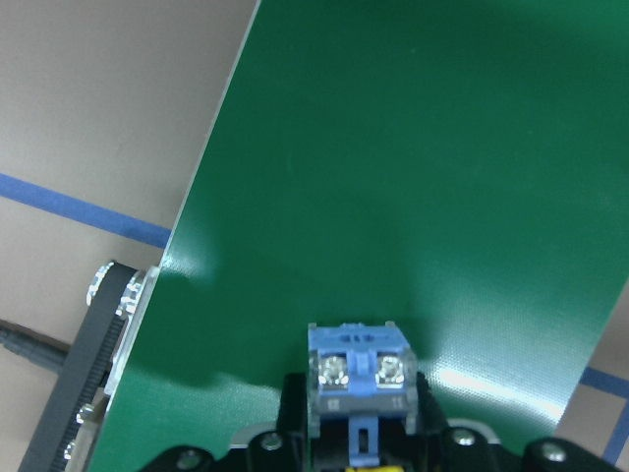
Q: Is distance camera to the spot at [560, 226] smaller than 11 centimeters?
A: no
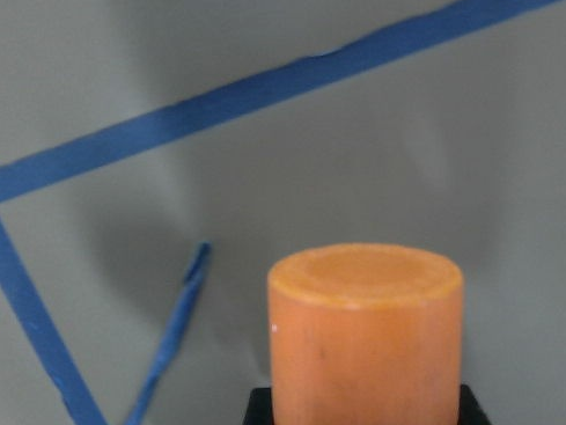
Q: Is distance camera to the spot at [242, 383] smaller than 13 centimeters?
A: no
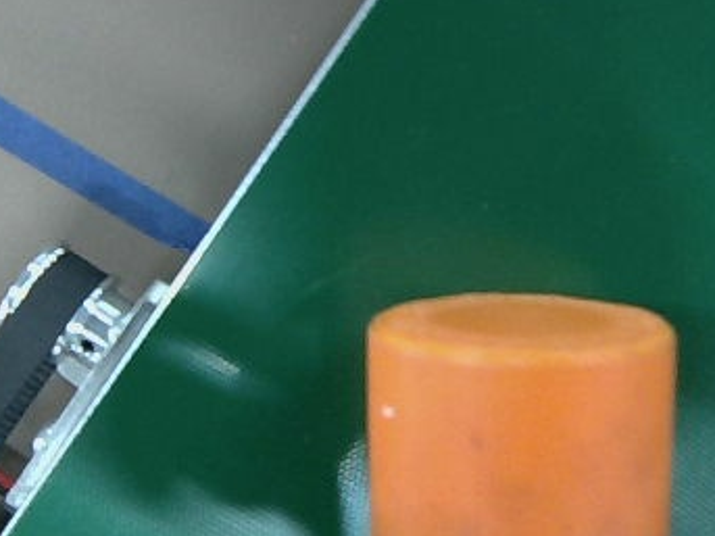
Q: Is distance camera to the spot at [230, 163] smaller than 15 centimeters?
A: no
